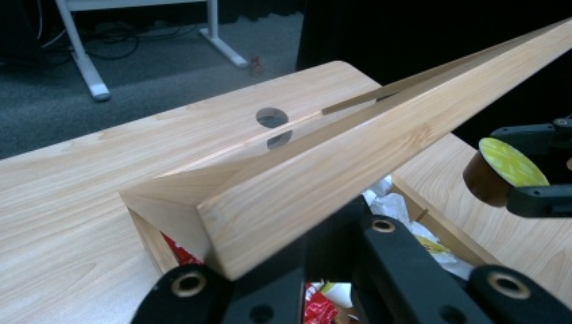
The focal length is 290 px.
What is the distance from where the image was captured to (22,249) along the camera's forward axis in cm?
26.5

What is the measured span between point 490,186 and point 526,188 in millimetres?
20

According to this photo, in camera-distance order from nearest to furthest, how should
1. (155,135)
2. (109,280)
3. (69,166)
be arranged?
(109,280) → (69,166) → (155,135)

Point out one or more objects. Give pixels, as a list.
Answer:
- raised wooden lid (377,142)

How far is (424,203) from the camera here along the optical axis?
0.28 m

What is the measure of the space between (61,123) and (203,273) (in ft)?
4.87

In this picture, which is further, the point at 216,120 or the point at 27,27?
the point at 27,27

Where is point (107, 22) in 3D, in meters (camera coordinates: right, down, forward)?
(-1.109, -0.868, 1.799)

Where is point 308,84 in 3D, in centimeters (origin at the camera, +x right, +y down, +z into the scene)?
(4.0, -14.0, 52.6)

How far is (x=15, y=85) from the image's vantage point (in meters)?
1.32

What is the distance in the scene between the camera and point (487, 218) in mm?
382

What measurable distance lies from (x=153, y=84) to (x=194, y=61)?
0.31 meters

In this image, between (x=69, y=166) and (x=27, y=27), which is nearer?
(x=69, y=166)

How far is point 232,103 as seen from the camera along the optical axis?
17.93 inches

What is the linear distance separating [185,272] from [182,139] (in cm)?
35.1

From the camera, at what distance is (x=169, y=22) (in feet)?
6.31

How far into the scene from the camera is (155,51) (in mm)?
1690

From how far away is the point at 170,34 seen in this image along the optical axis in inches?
72.89
